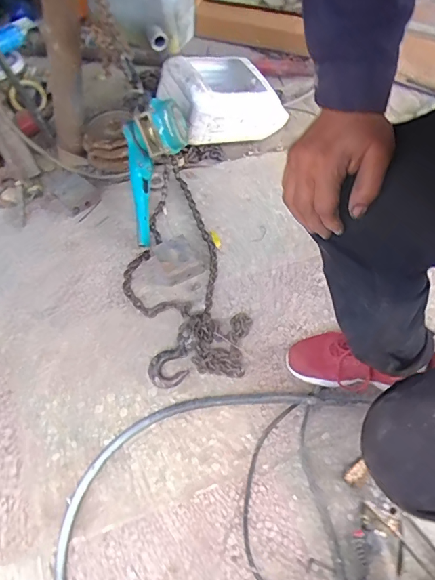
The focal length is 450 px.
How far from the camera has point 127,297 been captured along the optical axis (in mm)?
990

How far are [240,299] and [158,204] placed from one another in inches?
13.39

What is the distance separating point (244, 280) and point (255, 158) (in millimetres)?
446

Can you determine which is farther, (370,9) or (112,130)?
(112,130)

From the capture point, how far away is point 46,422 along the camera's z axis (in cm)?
83.4

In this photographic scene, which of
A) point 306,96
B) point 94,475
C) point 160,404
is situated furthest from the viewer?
point 306,96

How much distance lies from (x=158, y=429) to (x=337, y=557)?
0.364 meters

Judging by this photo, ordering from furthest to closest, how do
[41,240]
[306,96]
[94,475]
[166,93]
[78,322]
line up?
[306,96] → [166,93] → [41,240] → [78,322] → [94,475]

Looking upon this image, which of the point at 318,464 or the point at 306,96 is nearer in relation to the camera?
the point at 318,464

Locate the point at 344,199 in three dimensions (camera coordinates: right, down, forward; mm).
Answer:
(139, -99, 493)

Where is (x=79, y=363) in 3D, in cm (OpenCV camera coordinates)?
(-27.8, 14.8, 90.8)

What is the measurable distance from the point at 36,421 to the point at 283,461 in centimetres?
46.2

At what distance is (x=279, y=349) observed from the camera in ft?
3.077

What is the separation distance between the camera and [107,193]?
116.5cm

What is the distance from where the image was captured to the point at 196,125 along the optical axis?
1.139m

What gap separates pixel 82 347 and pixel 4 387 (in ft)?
0.533

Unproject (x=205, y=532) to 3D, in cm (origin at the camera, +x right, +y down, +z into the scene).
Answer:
(-1.9, 39.7, 73.7)

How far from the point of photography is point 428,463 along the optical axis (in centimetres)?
44.8

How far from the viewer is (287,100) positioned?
1.516m

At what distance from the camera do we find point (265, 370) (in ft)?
2.996

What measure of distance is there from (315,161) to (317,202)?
0.142 feet

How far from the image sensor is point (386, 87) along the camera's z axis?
0.473 metres
